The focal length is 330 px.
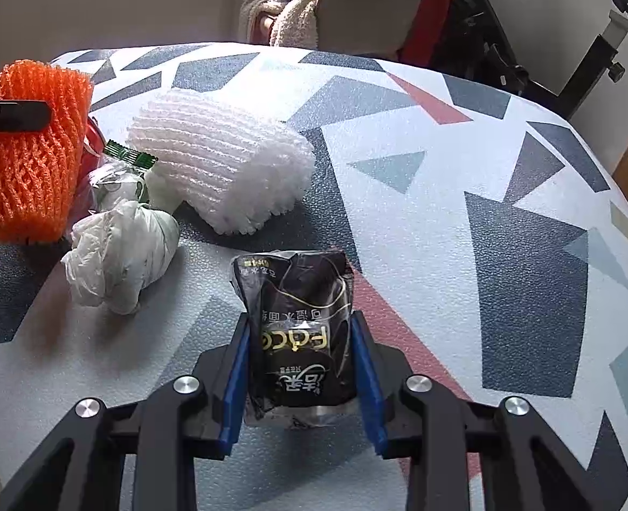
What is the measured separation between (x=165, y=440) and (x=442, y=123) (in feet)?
1.040

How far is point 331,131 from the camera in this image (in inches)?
10.12

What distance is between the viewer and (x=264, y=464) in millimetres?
112

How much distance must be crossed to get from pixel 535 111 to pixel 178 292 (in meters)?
0.455

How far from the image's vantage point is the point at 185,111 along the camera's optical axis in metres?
0.180

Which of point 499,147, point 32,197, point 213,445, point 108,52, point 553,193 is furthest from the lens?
point 108,52

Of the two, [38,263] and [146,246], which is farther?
[38,263]

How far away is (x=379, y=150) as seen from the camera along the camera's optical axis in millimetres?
242

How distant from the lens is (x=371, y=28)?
66.4cm

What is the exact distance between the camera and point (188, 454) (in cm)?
6.2

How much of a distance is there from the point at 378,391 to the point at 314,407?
33mm

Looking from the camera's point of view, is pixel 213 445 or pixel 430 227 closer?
pixel 213 445

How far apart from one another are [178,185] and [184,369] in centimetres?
10.2

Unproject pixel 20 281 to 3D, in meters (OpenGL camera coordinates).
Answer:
(-0.190, -0.020, -0.153)

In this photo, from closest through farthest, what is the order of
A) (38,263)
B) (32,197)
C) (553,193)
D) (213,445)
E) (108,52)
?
(213,445) < (32,197) < (38,263) < (553,193) < (108,52)

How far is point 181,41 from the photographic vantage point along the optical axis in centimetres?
96.1

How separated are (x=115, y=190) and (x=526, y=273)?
0.840 feet

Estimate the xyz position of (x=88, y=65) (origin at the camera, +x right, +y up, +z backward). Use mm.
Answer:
(-377, 316, -394)

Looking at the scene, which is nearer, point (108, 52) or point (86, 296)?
point (86, 296)

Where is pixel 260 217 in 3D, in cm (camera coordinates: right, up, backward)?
(-2.8, 2.0, -17.2)

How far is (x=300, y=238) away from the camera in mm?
185

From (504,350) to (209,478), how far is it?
0.149 meters

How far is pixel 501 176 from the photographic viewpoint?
23.5 centimetres
